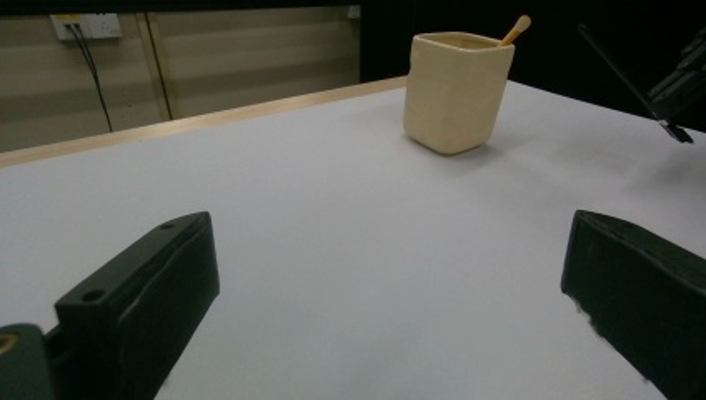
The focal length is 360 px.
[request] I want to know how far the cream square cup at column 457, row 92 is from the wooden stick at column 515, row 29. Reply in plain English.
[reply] I get 8.8 cm.
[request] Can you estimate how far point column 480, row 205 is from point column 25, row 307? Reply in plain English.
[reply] I'd say 32.3 cm.
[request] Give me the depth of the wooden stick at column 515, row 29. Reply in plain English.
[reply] I'd say 35.3 cm.
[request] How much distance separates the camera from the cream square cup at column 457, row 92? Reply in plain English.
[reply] Maybe 34.8 cm.
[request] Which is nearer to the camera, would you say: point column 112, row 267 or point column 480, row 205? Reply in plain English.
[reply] Point column 112, row 267, it seems.
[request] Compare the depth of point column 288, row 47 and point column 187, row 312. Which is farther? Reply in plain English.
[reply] Point column 288, row 47.
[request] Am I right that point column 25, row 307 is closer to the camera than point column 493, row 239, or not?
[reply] Yes.
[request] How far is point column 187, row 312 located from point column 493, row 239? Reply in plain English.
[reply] roughly 24.9 cm
